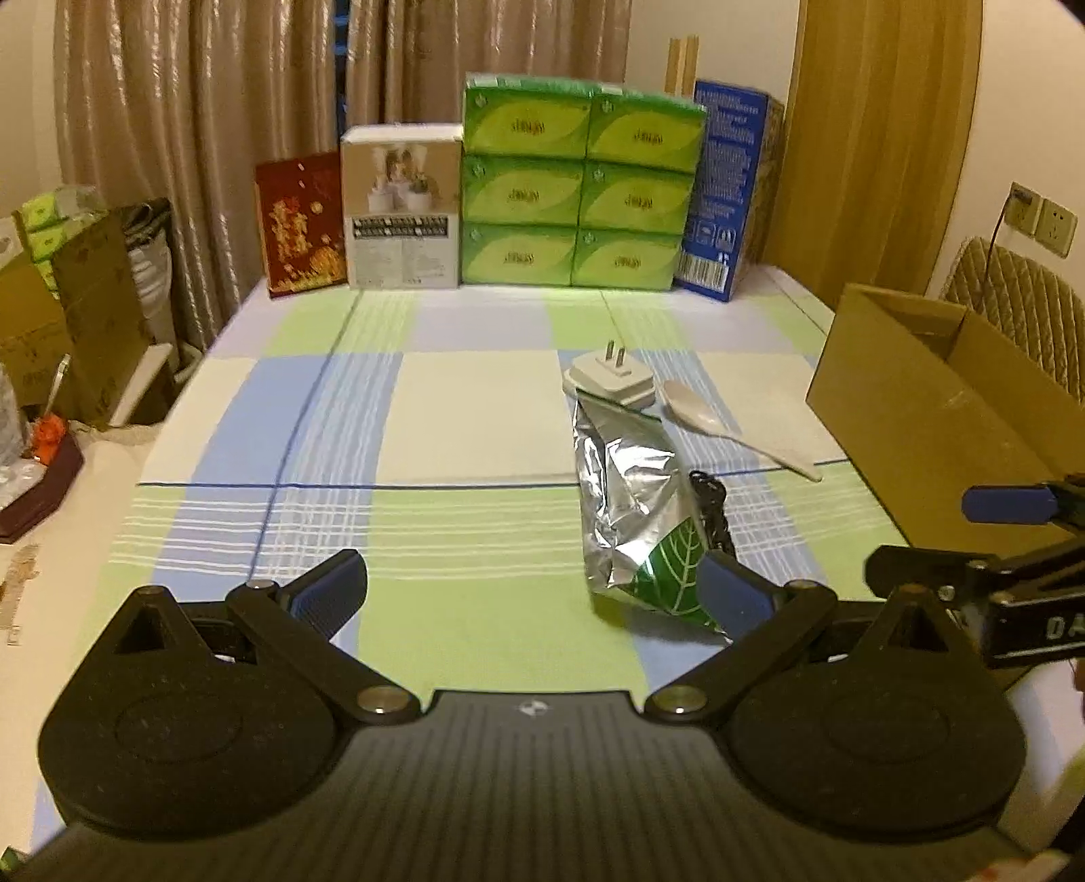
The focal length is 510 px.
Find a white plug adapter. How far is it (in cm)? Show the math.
Position in the image: (611, 380)
Opposite edges: (574, 359), (656, 387)
Apparent size = √((656 − 574)² + (387 − 359)²) = 87 px
Real size ≈ 7.3 cm
Depth = focal length × real size ÷ apparent size = 510 × 7.3 ÷ 87 = 42.8 cm
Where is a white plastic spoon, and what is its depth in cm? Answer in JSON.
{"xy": [726, 425], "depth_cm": 41.6}
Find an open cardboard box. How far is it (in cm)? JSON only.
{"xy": [950, 408], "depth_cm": 26.5}
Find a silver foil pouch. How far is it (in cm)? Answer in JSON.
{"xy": [635, 506], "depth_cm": 28.5}
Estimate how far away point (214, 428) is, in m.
0.361
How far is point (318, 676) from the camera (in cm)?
6.4
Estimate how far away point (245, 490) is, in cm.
31.6
